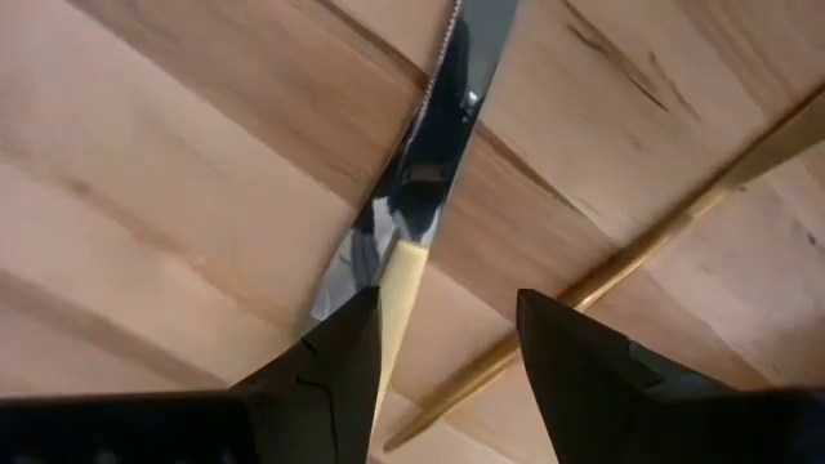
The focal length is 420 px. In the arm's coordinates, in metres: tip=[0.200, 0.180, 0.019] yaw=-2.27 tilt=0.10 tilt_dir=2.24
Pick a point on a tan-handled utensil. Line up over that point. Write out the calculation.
Tan-handled utensil: pixel (794, 134)
Where the gripper would land: (455, 252)
Error right in the picture ≈ 0.096 m
Error up in the picture ≈ 0.038 m
Picture right, in the arm's axes = (cos(yaw), sin(yaw)) = (cos(-2.27), sin(-2.27)) = (-0.644, -0.765)
Picture up, in the arm's axes = (-sin(yaw), cos(yaw)) = (0.765, -0.644)
Move = error right × picture right + error up × picture up = 0.096 × (-0.644, -0.765) + 0.038 × (0.765, -0.644) = (-0.033, -0.098) m
Target = tip + move = (0.200, 0.180) + (-0.033, -0.098) = (0.167, 0.082) m
Length of the move = √((-0.033)² + (-0.098)²) = 0.103 m
Lined up before moving (within 0.02 m)? 0.103 ≥ 0.02, so no
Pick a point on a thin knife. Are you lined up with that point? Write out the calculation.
Thin knife: pixel (382, 251)
Where the gripper would land: (455, 252)
Error right in the picture ≈ -0.023 m
Error up in the picture ≈ 0.001 m
Picture right, in the arm's axes = (cos(yaw), sin(yaw)) = (cos(-2.27), sin(-2.27)) = (-0.644, -0.765)
Picture up, in the arm's axes = (-sin(yaw), cos(yaw)) = (0.765, -0.644)
Move = error right × picture right + error up × picture up = -0.023 × (-0.644, -0.765) + 0.001 × (0.765, -0.644) = (0.016, 0.017) m
Target = tip + move = (0.200, 0.180) + (0.016, 0.017) = (0.216, 0.197) m
Length of the move = √(0.016² + 0.017²) = 0.023 m
Lined up (within 0.02 m)? 0.023 ≥ 0.02, so no
